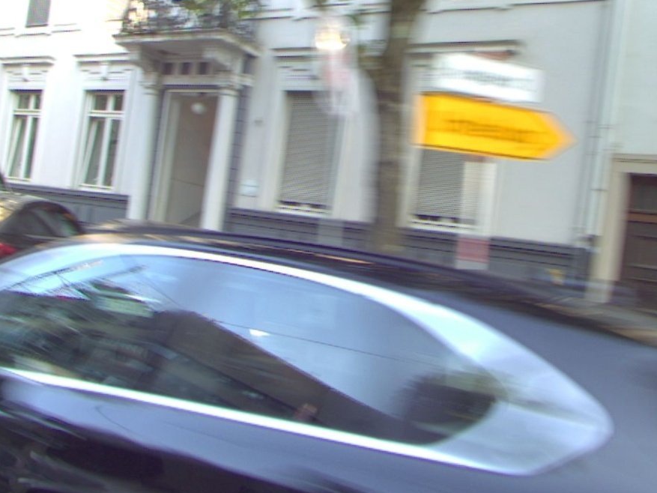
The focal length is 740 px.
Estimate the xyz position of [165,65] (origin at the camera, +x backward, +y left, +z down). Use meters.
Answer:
(-15.30, 3.38, -3.59)

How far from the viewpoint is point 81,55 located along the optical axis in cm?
1683

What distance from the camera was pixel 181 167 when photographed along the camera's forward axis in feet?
52.9

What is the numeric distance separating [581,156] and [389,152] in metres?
5.38

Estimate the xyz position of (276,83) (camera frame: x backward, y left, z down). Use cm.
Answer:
(-1402, 100, -297)

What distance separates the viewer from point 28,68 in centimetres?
1790

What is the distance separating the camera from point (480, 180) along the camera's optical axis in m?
12.0

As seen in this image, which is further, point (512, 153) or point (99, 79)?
point (99, 79)

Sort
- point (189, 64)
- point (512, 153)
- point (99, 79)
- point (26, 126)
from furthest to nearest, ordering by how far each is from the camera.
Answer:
point (26, 126) → point (99, 79) → point (189, 64) → point (512, 153)

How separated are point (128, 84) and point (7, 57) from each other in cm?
423

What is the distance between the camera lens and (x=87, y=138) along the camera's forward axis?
1711 cm

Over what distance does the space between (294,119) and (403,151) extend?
7.47 metres

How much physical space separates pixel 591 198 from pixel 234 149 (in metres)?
6.72

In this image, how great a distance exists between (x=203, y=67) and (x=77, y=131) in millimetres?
4008

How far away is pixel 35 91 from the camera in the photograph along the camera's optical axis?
18.1 metres

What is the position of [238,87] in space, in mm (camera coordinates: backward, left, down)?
(-14198, 1734, -2936)

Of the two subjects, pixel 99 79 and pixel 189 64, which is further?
pixel 99 79

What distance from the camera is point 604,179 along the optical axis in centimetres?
1076

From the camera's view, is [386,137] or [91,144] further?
[91,144]

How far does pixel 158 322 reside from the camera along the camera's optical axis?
12.8 ft

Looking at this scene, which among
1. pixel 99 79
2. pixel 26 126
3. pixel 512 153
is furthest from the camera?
pixel 26 126

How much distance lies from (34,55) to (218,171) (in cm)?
691

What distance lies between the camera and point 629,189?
10.9m
